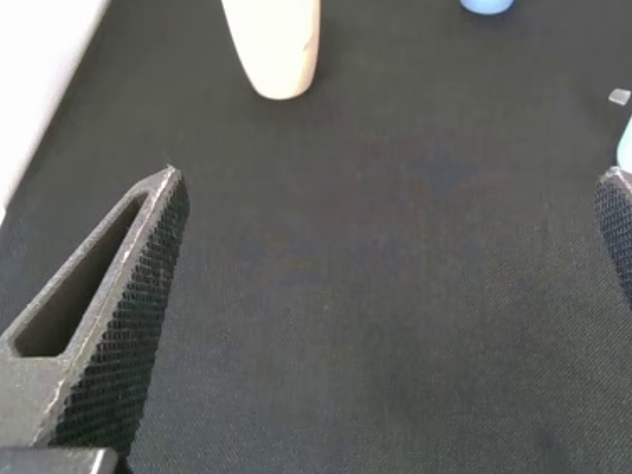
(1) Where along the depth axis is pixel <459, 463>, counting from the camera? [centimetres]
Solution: 27.6 centimetres
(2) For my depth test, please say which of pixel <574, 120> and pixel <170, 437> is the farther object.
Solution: Pixel <574, 120>
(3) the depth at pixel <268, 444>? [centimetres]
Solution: 28.9 centimetres
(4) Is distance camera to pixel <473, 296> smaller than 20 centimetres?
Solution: Nope
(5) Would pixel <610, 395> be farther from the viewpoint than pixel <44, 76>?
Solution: Nope
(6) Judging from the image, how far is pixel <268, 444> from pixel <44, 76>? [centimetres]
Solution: 37.1 centimetres
